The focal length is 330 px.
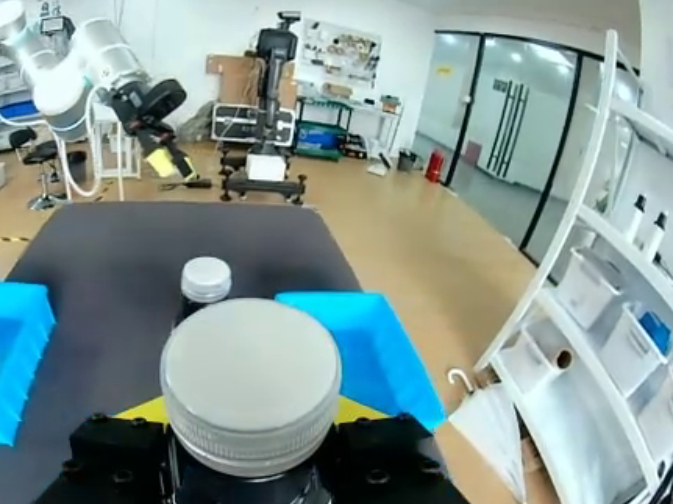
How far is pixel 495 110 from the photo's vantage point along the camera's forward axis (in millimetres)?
3457

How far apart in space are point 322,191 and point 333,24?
8.330ft

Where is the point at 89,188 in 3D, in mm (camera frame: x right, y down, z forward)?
(-2031, -593, 2182)

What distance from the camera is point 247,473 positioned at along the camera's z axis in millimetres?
62

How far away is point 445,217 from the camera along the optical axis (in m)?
3.351

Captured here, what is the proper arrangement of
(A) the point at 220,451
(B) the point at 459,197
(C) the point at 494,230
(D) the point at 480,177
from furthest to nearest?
(B) the point at 459,197
(D) the point at 480,177
(C) the point at 494,230
(A) the point at 220,451

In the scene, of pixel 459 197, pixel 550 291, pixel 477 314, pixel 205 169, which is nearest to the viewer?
pixel 550 291

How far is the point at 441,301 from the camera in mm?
2070

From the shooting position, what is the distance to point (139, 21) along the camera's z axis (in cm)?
275.8

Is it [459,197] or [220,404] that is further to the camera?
[459,197]

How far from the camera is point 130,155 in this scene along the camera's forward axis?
2.488 metres

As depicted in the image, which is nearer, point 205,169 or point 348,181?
point 205,169

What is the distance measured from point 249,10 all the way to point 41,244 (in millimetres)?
4096

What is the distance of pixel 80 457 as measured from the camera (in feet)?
0.164

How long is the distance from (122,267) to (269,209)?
0.404m

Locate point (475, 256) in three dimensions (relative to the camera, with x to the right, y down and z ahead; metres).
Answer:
(1.252, 0.024, 2.776)

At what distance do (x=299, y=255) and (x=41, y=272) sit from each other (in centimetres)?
51.4

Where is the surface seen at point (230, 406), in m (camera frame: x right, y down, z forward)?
(-0.020, 0.031, 0.059)

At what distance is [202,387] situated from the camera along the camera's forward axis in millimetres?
60

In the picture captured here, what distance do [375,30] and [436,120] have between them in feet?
5.069

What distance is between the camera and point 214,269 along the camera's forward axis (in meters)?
0.257

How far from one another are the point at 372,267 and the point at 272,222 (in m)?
1.502

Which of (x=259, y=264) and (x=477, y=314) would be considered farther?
(x=477, y=314)
